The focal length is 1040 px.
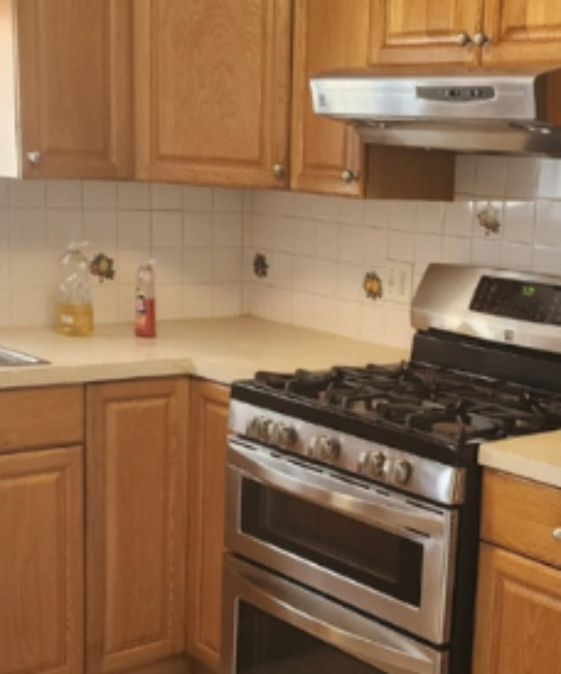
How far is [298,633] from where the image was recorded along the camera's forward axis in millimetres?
2325

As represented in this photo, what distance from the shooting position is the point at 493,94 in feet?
6.65

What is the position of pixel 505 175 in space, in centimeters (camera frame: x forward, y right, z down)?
(258, 57, -41)

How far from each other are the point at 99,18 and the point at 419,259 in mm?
1058

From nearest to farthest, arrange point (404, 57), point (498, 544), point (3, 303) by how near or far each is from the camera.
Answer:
1. point (498, 544)
2. point (404, 57)
3. point (3, 303)

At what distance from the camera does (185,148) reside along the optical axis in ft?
9.27

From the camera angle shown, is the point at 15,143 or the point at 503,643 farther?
the point at 15,143

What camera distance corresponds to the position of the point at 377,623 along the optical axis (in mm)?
2116

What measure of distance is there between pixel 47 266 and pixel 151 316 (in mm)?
351

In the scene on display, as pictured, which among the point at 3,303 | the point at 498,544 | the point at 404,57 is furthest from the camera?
the point at 3,303

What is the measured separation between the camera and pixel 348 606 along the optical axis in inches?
86.0

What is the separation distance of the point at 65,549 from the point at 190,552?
1.10ft

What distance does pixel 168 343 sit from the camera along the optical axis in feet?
9.37

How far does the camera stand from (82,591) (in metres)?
2.65

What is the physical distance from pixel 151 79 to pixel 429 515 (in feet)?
4.77

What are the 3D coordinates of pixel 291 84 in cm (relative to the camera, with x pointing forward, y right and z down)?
(277, 3, -68)

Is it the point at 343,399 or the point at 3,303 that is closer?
the point at 343,399

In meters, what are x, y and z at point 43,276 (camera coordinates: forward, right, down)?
(3.05, -0.68, -0.18)

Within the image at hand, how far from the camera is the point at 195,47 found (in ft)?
9.12

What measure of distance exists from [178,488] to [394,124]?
1079 millimetres

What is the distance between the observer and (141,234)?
3189mm

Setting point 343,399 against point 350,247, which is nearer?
point 343,399

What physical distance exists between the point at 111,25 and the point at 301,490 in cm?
134
